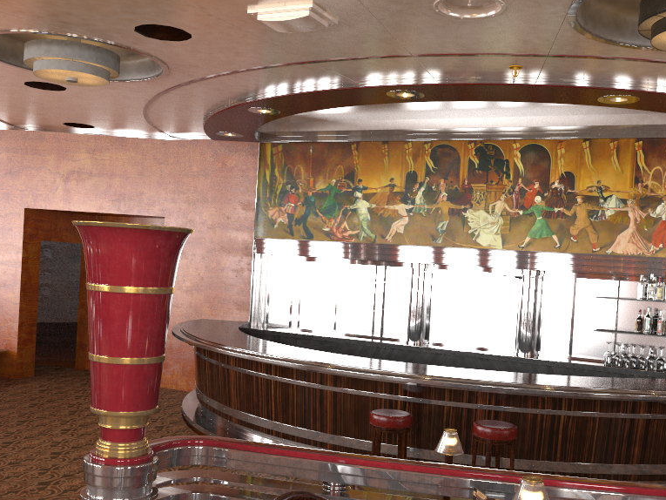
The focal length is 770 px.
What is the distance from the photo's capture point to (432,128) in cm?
968

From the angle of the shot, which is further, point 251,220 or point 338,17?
point 251,220

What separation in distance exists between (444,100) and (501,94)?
61 cm

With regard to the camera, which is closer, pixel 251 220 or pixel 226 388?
pixel 226 388

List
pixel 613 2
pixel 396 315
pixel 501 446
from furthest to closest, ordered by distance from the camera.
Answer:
pixel 396 315 > pixel 501 446 > pixel 613 2

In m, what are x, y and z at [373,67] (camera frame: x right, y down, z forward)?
(0.35, -1.54, 6.57)

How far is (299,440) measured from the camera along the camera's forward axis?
722 centimetres

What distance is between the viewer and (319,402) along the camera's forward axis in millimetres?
7049

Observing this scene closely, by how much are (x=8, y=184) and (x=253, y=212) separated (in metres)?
3.61

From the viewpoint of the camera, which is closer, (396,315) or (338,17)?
(338,17)

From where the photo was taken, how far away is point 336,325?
10.5 m

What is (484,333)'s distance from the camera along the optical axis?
953cm

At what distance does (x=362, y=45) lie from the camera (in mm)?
5948

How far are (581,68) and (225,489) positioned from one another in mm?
4699

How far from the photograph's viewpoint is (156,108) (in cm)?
912

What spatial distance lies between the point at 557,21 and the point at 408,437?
3.60 metres

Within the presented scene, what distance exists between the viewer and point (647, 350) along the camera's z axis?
28.5 ft

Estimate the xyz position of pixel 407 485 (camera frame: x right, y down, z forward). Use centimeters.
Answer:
(25, 80, 258)

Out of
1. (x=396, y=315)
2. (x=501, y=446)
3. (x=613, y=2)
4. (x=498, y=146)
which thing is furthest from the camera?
(x=396, y=315)

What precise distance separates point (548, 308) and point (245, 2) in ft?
18.5

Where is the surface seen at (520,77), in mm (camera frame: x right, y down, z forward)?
(1590, -1457, 6569)

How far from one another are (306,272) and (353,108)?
98.1 inches

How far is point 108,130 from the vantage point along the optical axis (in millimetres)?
11030
